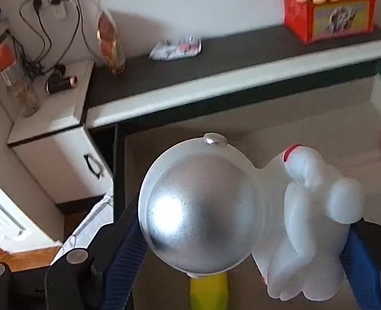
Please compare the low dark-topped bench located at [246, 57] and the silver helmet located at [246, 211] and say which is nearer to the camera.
Closer: the silver helmet
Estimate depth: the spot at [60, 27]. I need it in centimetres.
102.2 cm or so.
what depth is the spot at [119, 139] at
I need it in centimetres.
Close to 27.1 cm.
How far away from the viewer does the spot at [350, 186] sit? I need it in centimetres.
Roughly 8.1 cm from the viewpoint.
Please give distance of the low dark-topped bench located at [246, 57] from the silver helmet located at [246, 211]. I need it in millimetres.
I'd say 992 mm.
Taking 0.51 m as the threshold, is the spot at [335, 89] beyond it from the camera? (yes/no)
no
